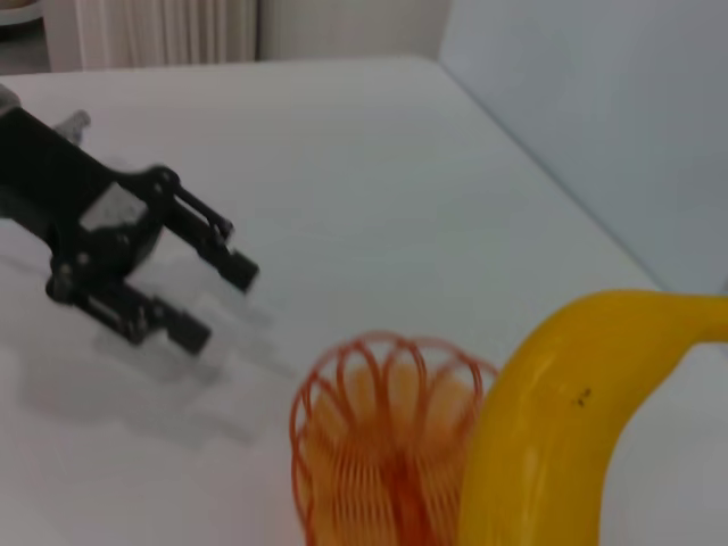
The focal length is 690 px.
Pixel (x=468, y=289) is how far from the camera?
~47 cm
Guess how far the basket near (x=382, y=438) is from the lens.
~36 cm
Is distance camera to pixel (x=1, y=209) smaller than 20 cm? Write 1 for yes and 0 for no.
0
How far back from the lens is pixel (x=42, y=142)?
~32 cm
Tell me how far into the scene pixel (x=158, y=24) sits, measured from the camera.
~122 cm
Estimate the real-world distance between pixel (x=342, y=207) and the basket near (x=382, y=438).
~21 cm
